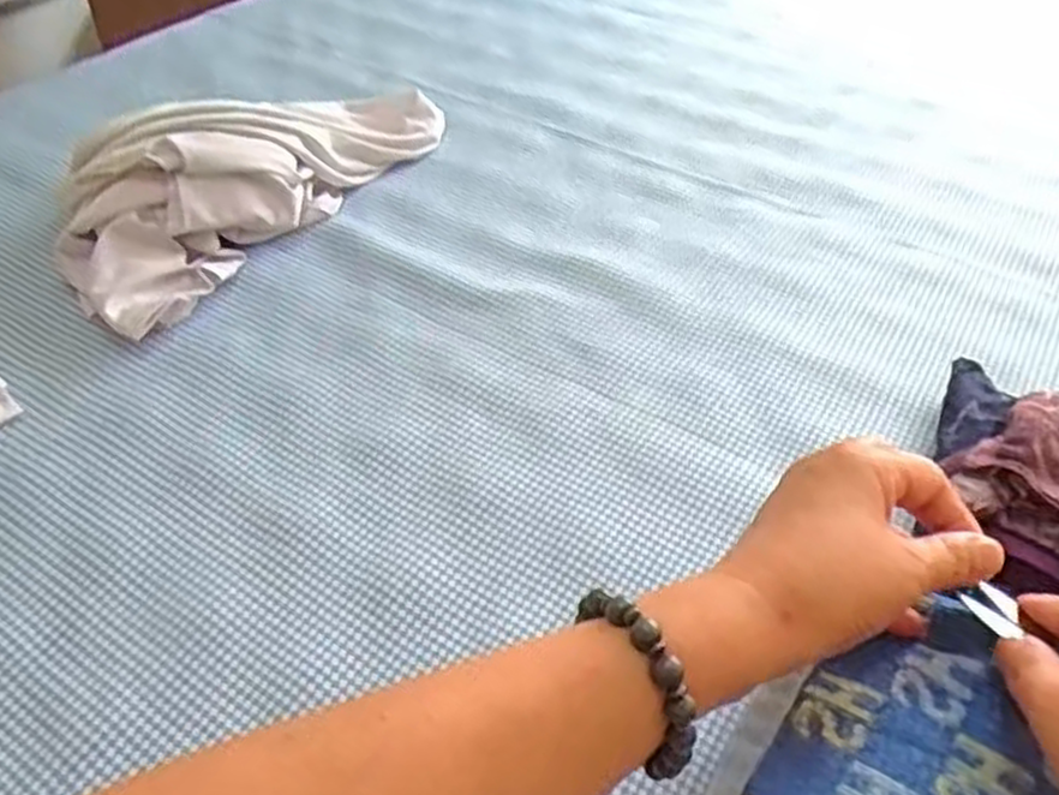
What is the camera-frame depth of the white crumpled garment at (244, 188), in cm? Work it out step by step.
Edge pixels: (86, 314), (419, 90)
True span across the line of sight: about 29.7 cm
Span in the image = sqrt((419 - 86)^2 + (314 - 90)^2) = 401 px
Focal length: about 910 px
Distance = focal length * true span / span in the image = 910 * 29.7 / 401 = 67.4 cm
